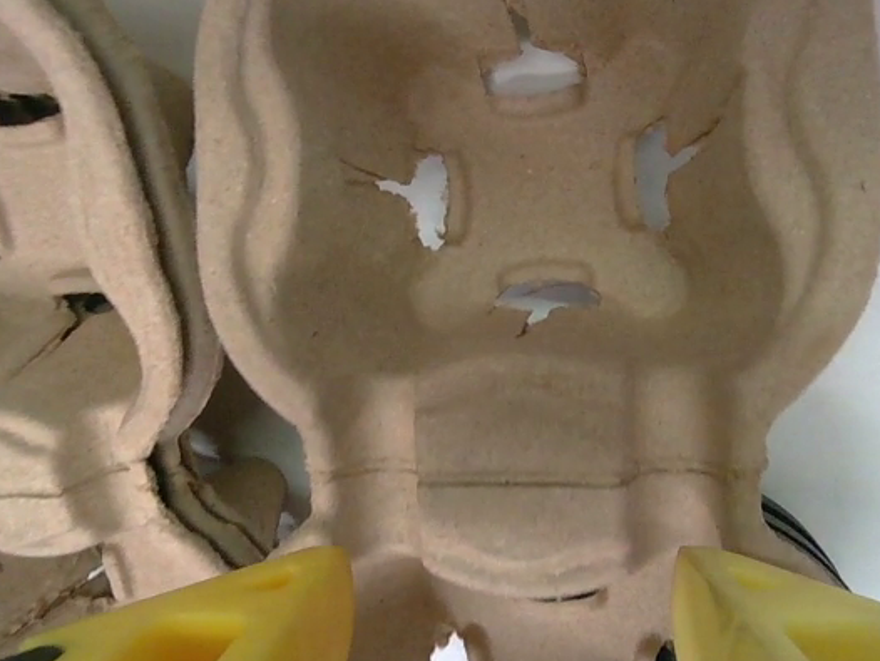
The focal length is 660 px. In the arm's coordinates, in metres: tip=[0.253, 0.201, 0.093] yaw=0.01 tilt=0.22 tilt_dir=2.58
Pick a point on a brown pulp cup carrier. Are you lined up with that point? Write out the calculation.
Brown pulp cup carrier: at (512, 486)
Going straight down, the gripper lands at: (517, 563)
Offset right in the picture ≈ -0.002 m
Offset up in the picture ≈ 0.011 m
Picture right, in the arm's axes = (cos(yaw), sin(yaw)) = (cos(0.01), sin(0.01)) = (1.000, 0.010)
Picture up, in the arm's axes = (-sin(yaw), cos(yaw)) = (-0.010, 1.000)
Move = offset right * picture right + offset up * picture up = -0.002 * (1.000, 0.010) + 0.011 * (-0.010, 1.000) = (-0.002, 0.011) m
Target = tip + move = (0.253, 0.201) + (-0.002, 0.011) = (0.251, 0.212) m
Distance to move = sqrt((-0.002)^2 + 0.011^2) = 0.011 m
Lined up (within 0.02 m)? 0.011 < 0.02, so yes
